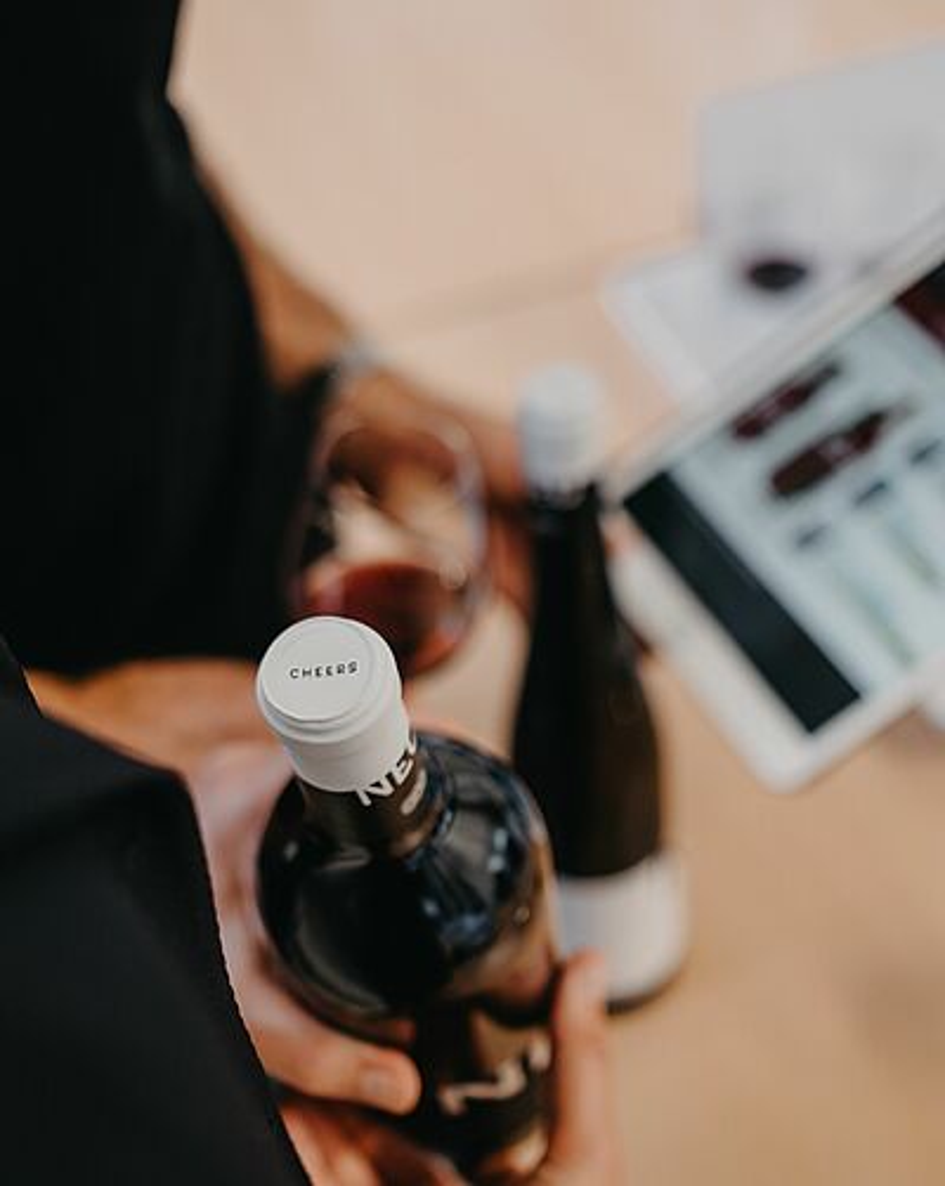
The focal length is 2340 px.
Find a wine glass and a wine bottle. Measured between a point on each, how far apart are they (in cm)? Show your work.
Wine glass: at (402, 535), depth ≈ 103.6 cm
Wine bottle: at (589, 712), depth ≈ 97.0 cm
Gap in the image plane ≈ 10.9 cm
Depth gap = 103.6 - 97.0 = 6.6 cm
Total distance = √(gap in the image plane² + depth gap²) = √(10.9² + 6.6²) = 12.7 cm
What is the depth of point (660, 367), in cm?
115.6
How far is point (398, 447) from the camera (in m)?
1.031
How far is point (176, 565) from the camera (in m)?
1.059
